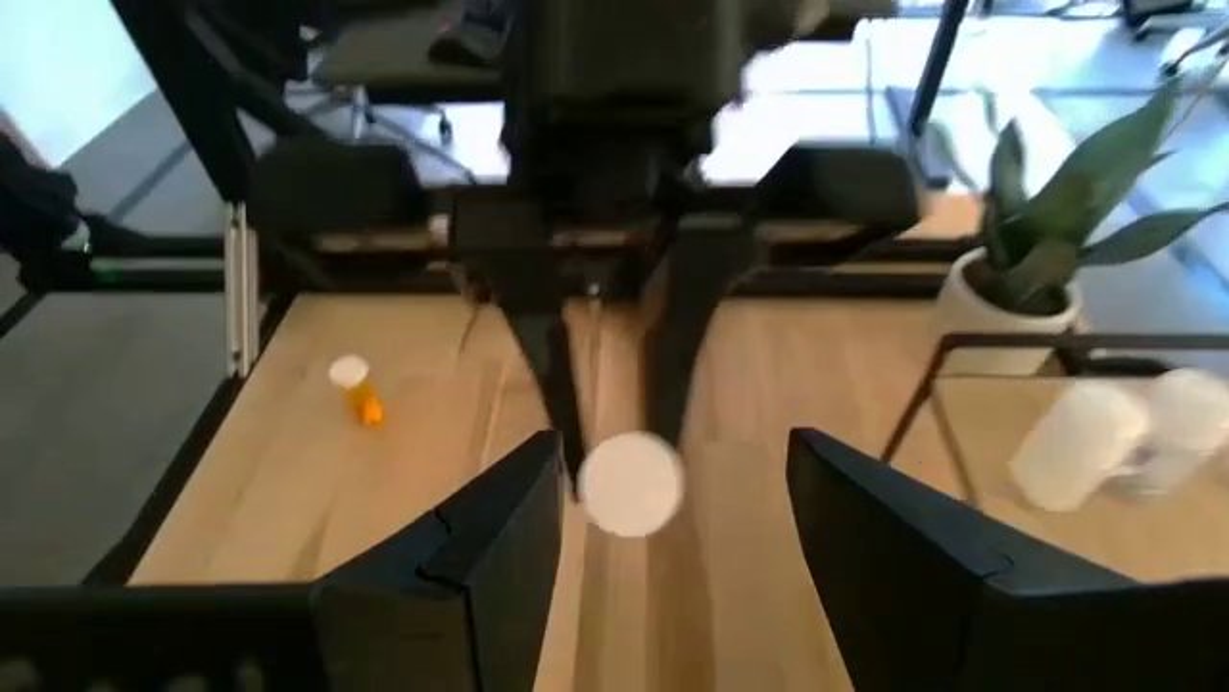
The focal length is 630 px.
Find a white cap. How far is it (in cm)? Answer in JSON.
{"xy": [628, 481], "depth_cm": 15.0}
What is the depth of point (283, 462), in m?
0.48
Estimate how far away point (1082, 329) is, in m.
0.55
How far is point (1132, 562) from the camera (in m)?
0.27
